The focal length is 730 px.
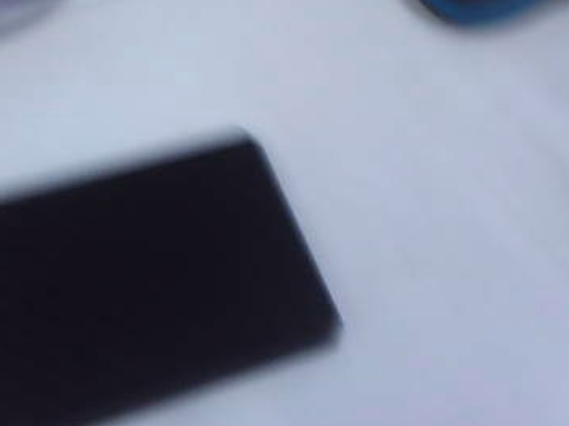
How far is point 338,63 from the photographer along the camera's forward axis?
0.955 feet

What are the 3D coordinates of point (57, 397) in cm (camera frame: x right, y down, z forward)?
(-6.5, 5.3, 21.1)

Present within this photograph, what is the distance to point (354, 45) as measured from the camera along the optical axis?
0.297 m

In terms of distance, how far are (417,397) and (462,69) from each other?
13.8 centimetres

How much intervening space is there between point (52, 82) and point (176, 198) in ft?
0.239

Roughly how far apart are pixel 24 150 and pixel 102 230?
46 millimetres

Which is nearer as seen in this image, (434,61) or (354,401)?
(354,401)

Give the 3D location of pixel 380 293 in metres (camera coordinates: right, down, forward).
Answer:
(0.031, 0.026, 0.239)

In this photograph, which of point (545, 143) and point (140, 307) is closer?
point (140, 307)

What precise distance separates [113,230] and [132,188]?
0.057 ft

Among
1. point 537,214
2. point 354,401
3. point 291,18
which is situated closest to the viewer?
point 354,401

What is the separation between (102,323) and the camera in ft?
0.735

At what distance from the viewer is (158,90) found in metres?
0.277

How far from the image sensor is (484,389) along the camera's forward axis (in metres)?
0.225

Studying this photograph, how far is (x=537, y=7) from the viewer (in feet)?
1.019

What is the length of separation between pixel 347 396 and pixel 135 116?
0.127 meters

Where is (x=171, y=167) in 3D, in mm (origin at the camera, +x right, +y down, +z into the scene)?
(-40, -16, 256)

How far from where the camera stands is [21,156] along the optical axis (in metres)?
0.256

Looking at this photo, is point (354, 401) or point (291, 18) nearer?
point (354, 401)

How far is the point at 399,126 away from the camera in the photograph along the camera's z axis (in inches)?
10.88

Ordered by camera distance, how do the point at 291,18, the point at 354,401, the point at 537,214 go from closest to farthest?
the point at 354,401, the point at 537,214, the point at 291,18

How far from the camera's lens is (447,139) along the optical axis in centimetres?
27.5
